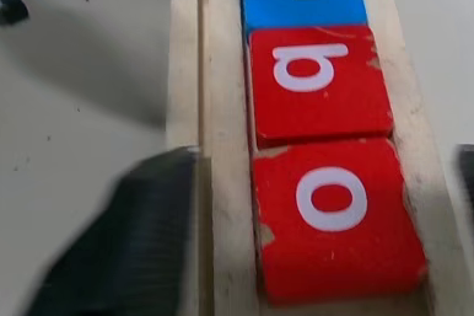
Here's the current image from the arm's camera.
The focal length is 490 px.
Find the depth of the red block seen at [338, 231]. Answer in millimeters. A rough figure will do.
Answer:
90
Set the gripper width for the red block seen at [338, 231]: how wide is it, in millimeters? A rough figure will do.
Answer:
28
